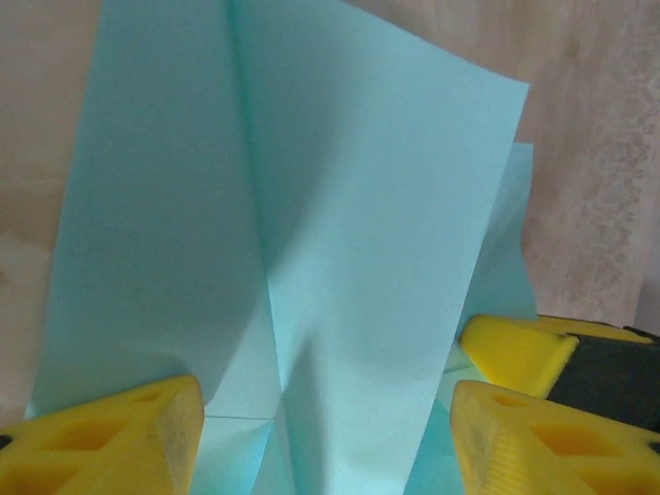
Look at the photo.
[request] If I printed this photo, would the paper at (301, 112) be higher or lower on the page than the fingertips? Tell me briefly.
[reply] In the photo, the paper at (301, 112) appears higher than the fingertips.
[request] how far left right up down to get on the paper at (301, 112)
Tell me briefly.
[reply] That's 0.006 meters to the left and 0.059 meters up.
